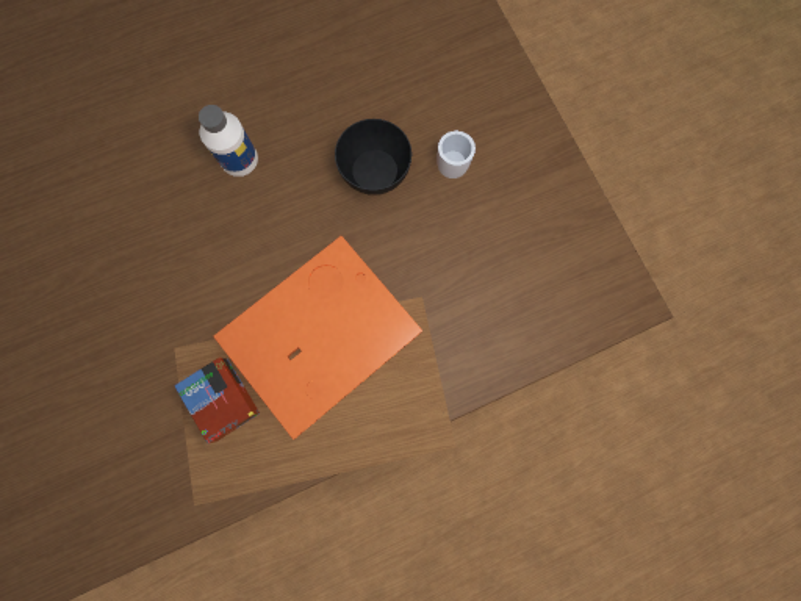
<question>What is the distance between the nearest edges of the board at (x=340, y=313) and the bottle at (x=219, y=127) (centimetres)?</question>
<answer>16 cm</answer>
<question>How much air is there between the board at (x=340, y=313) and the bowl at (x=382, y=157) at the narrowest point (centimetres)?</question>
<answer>6 cm</answer>
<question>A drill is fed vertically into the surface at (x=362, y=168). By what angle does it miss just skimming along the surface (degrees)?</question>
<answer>89°</answer>
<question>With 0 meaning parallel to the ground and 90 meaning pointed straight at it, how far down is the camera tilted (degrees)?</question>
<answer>79°</answer>
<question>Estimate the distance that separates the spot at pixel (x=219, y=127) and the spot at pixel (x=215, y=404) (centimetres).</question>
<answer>34 cm</answer>
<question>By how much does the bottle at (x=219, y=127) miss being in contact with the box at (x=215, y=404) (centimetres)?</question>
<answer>26 cm</answer>
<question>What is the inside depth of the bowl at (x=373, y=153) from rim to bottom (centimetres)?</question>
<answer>5 cm</answer>
